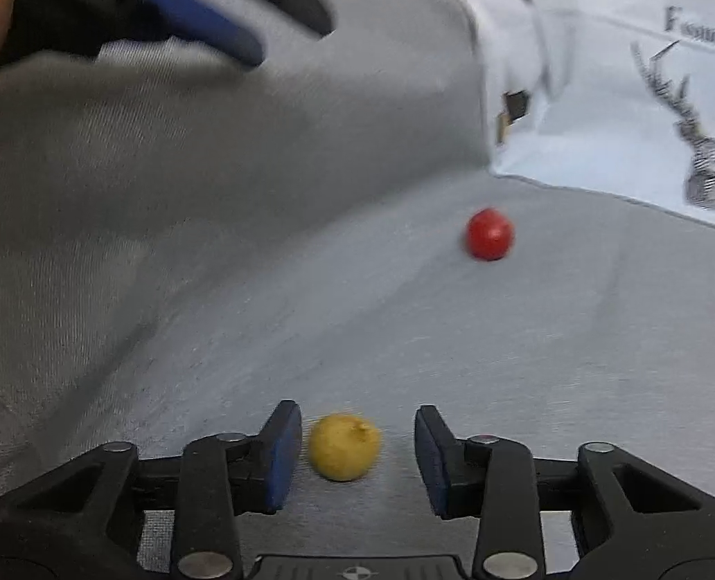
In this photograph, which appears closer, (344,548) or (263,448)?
(263,448)

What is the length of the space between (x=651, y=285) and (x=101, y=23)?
316 millimetres

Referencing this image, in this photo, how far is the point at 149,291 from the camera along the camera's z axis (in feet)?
0.684

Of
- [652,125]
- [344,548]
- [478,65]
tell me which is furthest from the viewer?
[652,125]

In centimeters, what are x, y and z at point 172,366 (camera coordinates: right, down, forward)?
(-8.6, 3.5, 22.9)

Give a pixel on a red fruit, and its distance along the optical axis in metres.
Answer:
(489,235), 0.314 metres

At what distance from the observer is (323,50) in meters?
0.252

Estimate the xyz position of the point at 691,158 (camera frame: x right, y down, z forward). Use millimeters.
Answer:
(321, -128, 413)

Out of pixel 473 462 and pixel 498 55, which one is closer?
pixel 473 462

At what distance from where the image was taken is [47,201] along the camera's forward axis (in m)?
0.155

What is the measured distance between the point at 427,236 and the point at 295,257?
0.100 m

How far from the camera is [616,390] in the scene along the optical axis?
22.1cm

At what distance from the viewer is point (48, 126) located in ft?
0.487

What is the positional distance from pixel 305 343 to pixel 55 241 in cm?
13.8

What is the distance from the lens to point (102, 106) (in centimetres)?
16.4

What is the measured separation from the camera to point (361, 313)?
0.929ft

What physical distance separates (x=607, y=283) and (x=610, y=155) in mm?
218

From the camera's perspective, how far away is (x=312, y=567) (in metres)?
0.056
